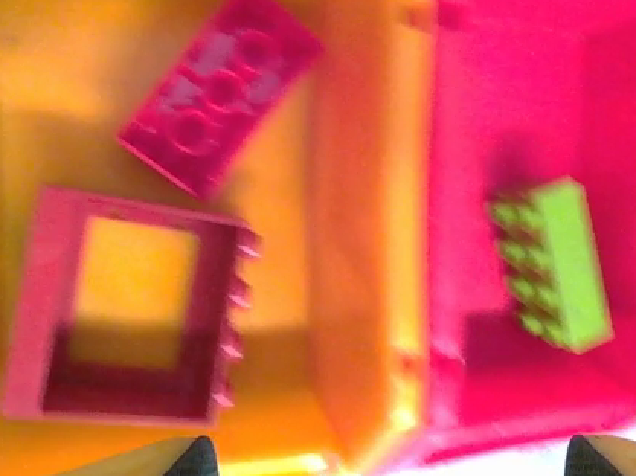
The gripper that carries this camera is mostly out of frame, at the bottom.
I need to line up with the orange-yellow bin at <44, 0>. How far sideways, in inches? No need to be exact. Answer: 4 inches left, more or less.
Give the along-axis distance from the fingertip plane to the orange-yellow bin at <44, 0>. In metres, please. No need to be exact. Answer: About 0.12 metres, forward only.
